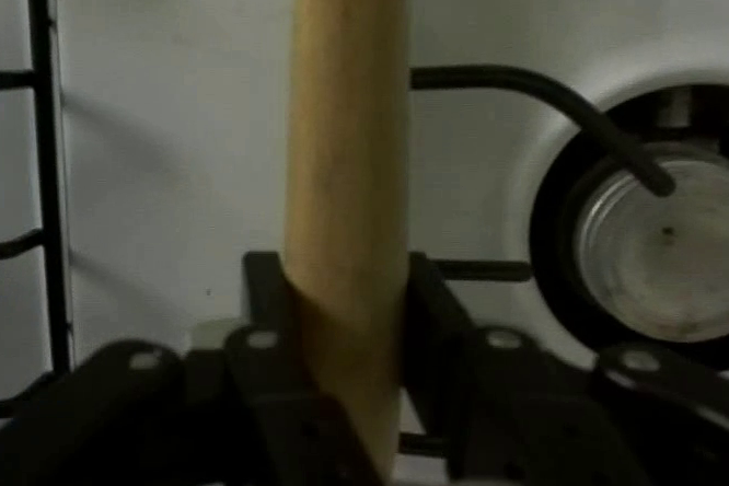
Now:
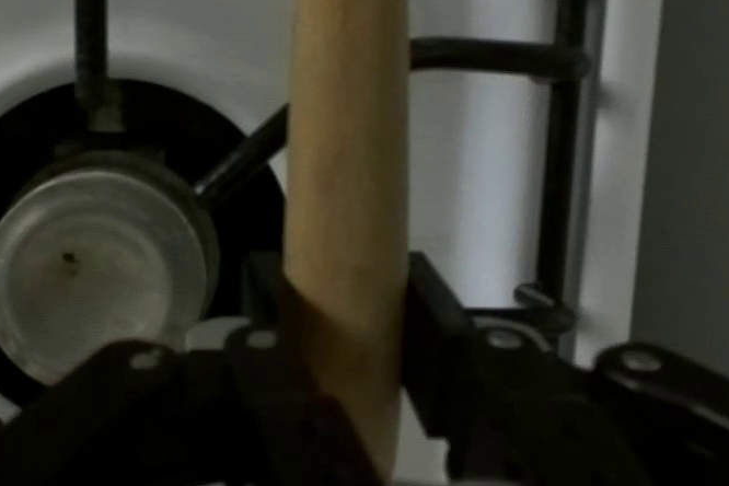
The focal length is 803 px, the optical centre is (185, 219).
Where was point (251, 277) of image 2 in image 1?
on the gripper
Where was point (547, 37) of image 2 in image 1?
out of view
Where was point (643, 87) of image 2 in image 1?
out of view
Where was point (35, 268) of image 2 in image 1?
[636, 240]
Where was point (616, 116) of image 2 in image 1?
out of view
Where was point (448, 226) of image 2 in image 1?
out of view
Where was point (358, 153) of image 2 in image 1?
moved
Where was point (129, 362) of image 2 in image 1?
on the gripper
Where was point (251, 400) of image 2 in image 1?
on the gripper
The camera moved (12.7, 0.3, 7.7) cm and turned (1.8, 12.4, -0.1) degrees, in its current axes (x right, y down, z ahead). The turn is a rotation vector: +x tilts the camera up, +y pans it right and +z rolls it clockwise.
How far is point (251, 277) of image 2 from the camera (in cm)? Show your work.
In image 1: it moves with the camera, so can't triangulate
Depth ≈ 15.3 cm
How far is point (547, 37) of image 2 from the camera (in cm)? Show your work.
In image 1: out of view, so can't triangulate
Depth ≈ 20.9 cm
